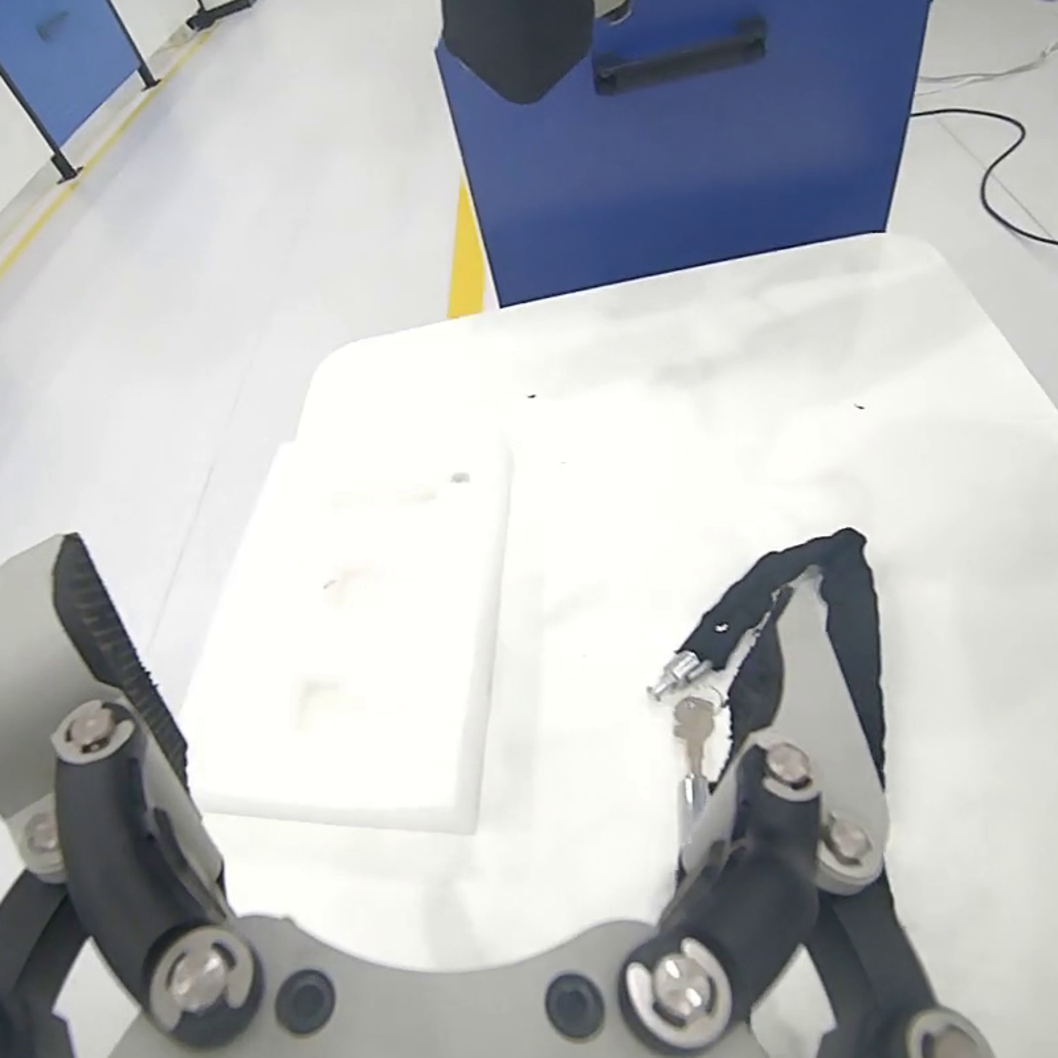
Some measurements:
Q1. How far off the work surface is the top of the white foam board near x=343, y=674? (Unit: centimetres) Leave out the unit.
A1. 4.0

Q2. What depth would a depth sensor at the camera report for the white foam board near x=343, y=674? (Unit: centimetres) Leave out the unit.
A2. 41.4

